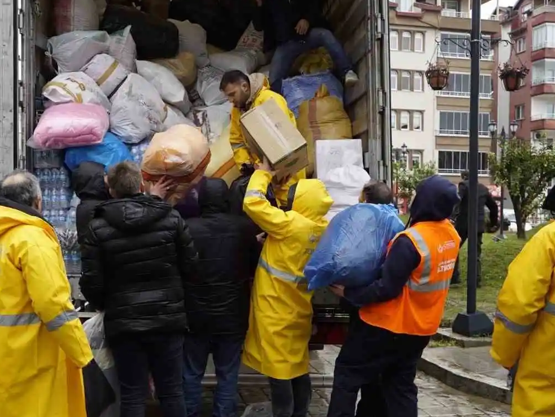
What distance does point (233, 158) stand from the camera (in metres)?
4.83

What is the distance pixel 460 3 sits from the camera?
4803 cm

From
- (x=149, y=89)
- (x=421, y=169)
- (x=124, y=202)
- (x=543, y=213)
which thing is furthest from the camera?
(x=421, y=169)

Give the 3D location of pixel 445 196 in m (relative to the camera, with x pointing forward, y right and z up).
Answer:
(3.51, 0.82, 0.06)

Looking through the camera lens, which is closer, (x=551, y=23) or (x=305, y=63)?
(x=305, y=63)

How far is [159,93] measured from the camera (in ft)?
18.1

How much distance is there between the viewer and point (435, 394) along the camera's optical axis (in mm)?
5888

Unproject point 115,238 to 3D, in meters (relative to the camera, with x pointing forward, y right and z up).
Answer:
(3.33, -0.78, -0.15)

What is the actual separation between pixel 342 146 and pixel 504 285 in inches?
73.7

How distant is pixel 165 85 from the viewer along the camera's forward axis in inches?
220

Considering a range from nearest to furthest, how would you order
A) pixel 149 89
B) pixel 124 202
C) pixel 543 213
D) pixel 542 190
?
1. pixel 124 202
2. pixel 149 89
3. pixel 542 190
4. pixel 543 213

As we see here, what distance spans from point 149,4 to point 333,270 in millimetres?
4126

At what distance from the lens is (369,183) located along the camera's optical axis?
399 centimetres

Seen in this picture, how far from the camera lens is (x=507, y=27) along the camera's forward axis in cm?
4883

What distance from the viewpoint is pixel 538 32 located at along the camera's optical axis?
44639 millimetres

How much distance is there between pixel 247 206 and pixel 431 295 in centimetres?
108

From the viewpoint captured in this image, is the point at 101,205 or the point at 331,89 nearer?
the point at 101,205

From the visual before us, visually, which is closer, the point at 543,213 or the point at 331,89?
the point at 331,89

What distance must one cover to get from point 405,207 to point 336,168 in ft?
117

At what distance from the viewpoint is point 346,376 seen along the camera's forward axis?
12.0 ft

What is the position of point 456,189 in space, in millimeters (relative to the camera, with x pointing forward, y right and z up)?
(3558, 889, 93)

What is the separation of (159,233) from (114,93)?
89.2 inches

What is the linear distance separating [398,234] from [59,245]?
64.0 inches
